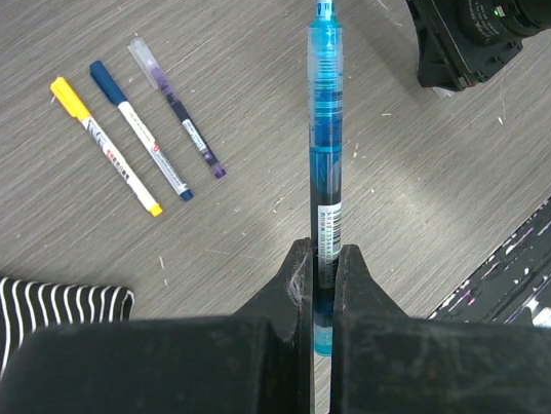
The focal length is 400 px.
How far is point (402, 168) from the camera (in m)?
0.39
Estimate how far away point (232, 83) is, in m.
0.37
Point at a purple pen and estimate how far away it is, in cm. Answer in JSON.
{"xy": [138, 48], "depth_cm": 34.8}
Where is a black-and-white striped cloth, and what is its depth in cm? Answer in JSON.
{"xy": [33, 305], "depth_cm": 31.2}
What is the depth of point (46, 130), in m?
0.34
